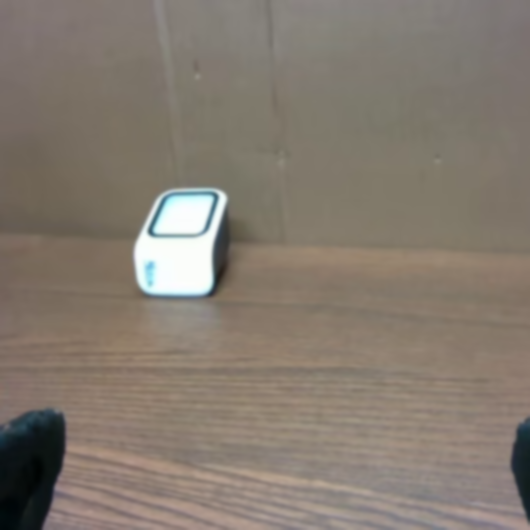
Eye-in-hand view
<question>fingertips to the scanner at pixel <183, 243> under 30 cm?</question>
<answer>no</answer>
